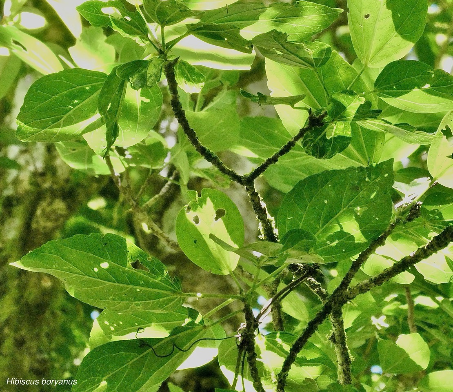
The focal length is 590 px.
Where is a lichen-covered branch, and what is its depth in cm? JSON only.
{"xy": [341, 346], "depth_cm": 37.4}
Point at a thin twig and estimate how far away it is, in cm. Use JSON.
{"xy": [410, 310], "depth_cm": 51.3}
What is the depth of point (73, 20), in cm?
48.3
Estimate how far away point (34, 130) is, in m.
0.346
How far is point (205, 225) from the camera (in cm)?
37.3
